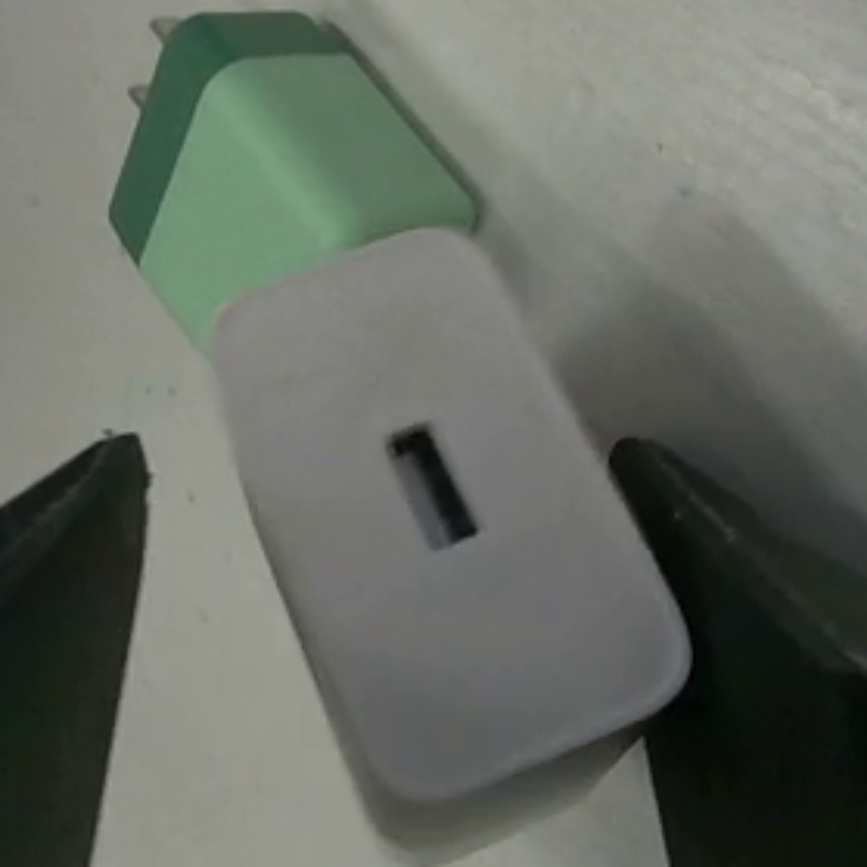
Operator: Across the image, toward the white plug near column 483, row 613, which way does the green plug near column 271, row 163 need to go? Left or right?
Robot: Right
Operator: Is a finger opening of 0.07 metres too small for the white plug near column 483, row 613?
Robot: No
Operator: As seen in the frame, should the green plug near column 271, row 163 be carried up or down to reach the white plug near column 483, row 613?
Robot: Down
